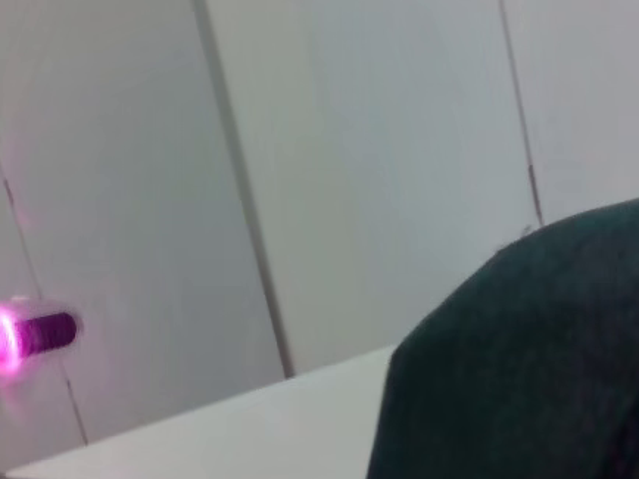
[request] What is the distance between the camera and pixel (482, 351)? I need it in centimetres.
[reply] ~24.1 centimetres
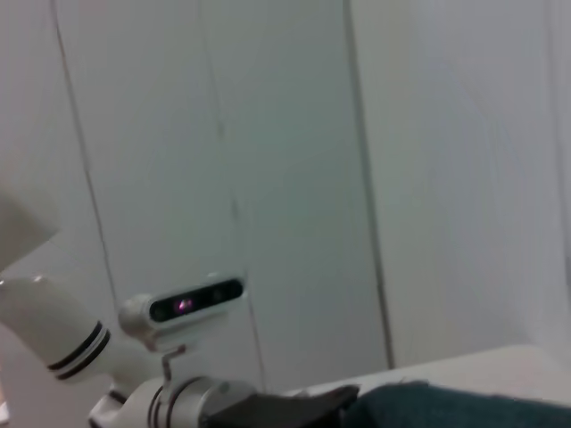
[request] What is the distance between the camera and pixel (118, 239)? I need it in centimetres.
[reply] ~138.1 centimetres
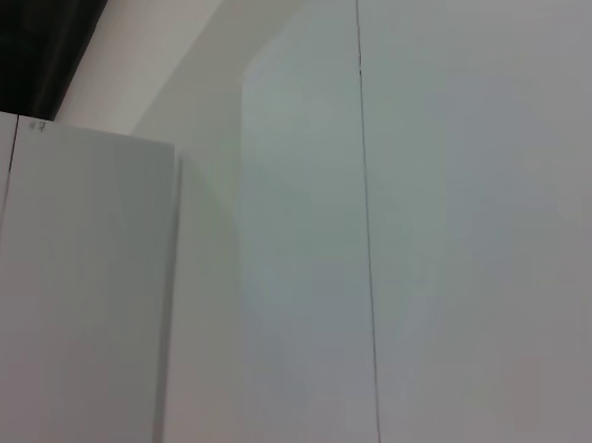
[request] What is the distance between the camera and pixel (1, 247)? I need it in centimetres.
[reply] ~131.7 centimetres
